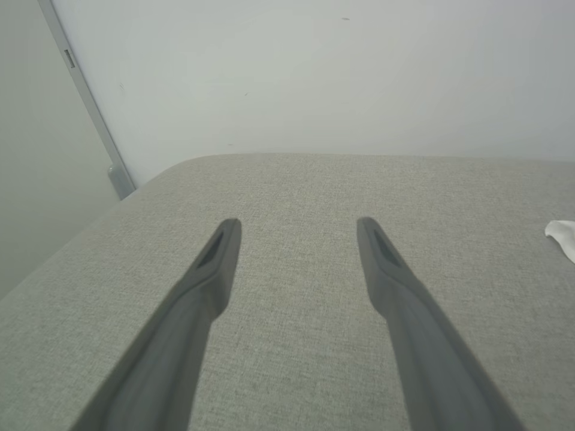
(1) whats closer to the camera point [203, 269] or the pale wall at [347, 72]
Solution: point [203, 269]
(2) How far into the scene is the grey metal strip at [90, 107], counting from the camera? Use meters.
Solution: 0.719
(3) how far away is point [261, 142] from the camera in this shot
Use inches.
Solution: 26.1
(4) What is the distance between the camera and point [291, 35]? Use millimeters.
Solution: 510
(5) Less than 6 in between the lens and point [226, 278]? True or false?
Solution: True
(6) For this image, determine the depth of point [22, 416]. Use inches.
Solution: 7.2
